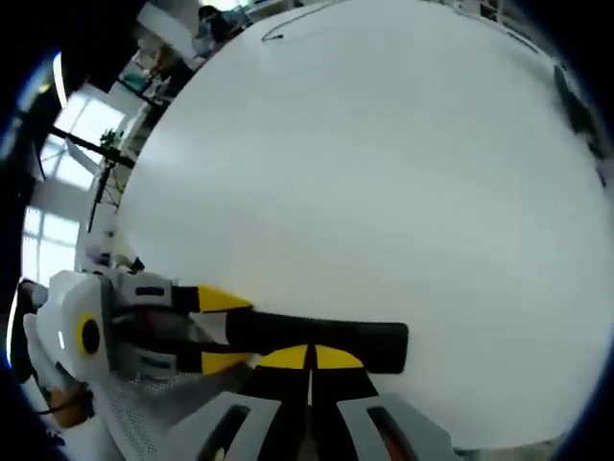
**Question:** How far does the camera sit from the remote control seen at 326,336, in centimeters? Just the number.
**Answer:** 13.0

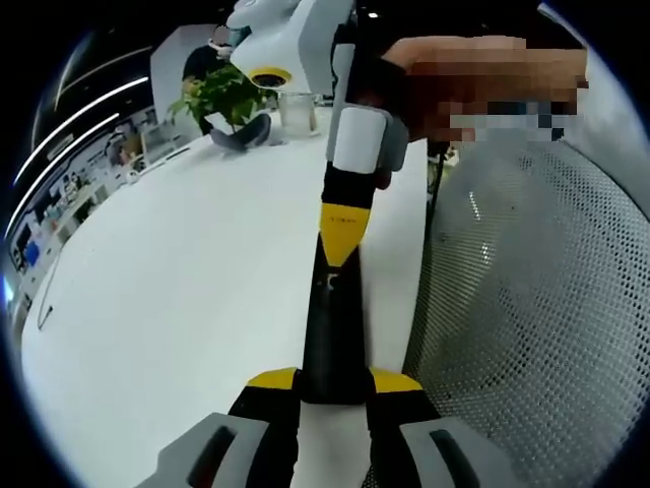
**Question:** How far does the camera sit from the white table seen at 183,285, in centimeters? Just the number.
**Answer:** 17.9

